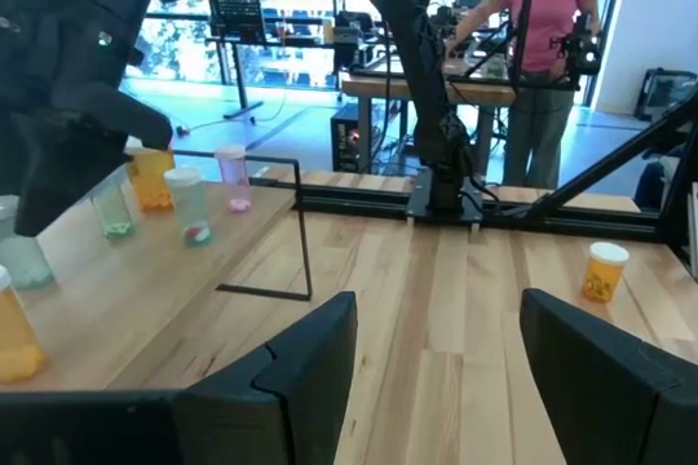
the small orange bottle located at <14, 357> distance (gripper tips) = 10 inches
the carried bottle located at <17, 251> distance (gripper tips) = 13 inches
